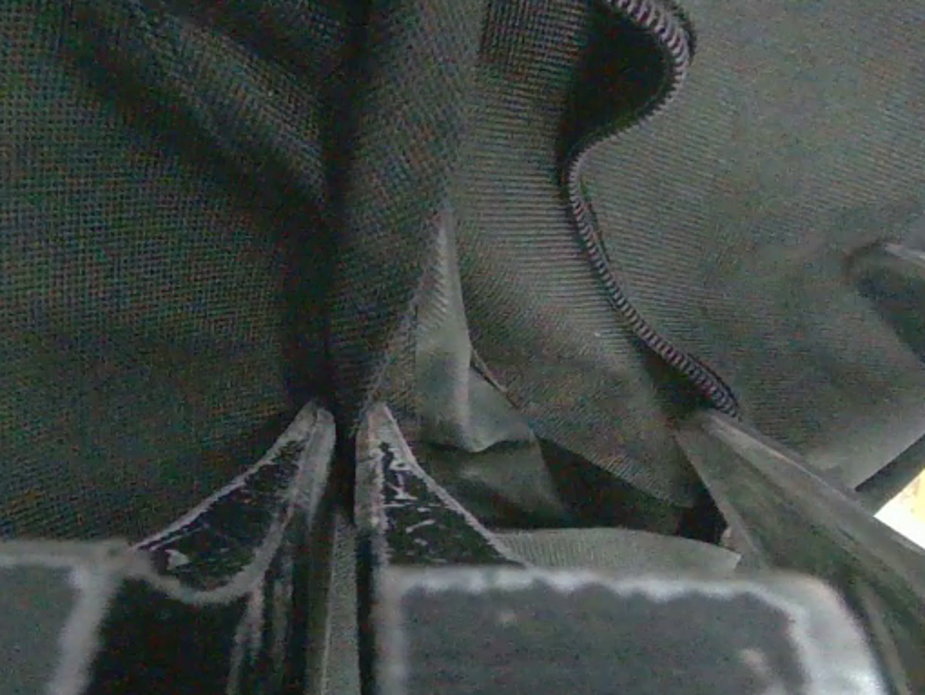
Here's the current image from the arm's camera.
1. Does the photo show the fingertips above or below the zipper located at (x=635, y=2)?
below
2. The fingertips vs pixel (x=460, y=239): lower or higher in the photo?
lower
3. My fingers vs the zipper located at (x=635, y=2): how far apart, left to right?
right 4.2 centimetres
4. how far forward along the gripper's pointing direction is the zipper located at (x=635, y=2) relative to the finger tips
approximately 2.4 centimetres
